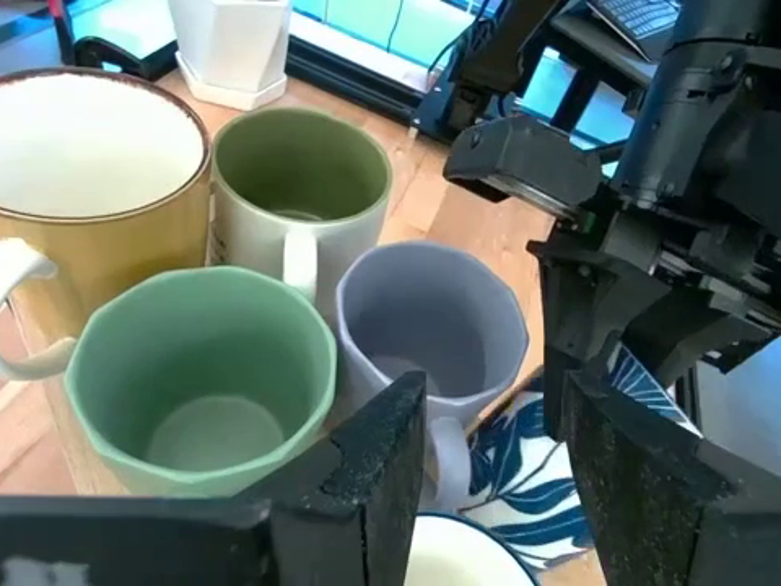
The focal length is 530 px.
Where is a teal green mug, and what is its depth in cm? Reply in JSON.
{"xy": [199, 381], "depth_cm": 25.4}
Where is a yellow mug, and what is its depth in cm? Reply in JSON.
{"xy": [69, 147], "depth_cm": 22.0}
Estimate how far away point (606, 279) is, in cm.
20.0
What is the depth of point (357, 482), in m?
0.062
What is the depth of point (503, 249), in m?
0.661
